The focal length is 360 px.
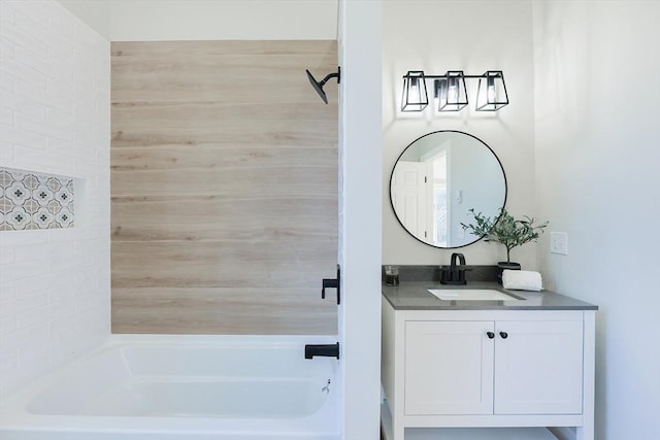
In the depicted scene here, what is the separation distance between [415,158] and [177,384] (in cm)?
197

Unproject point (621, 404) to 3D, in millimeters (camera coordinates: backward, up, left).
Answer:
(-1576, -819, -1292)

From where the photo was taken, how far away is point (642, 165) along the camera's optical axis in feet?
4.85

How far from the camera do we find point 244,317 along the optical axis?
2.21 metres

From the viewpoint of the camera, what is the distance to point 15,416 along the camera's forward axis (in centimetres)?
137

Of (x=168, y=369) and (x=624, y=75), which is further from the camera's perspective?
(x=168, y=369)

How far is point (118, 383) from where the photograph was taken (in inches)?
79.2

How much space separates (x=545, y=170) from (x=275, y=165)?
1.63 m

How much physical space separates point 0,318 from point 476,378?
81.5 inches

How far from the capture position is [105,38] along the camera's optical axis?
2.15m

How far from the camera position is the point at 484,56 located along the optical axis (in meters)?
2.24

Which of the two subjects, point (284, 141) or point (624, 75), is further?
point (284, 141)

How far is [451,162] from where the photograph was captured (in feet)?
7.33

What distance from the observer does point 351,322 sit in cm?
114

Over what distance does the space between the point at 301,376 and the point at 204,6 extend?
232cm

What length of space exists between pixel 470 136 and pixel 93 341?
257 cm

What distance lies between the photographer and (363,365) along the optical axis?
1.14 m

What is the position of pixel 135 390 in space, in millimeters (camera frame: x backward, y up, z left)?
(-2037, -975, 1114)

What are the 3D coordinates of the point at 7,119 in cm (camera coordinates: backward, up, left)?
(-151, 43, 137)

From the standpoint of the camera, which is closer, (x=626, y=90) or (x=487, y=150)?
(x=626, y=90)

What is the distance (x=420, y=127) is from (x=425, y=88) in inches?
9.2
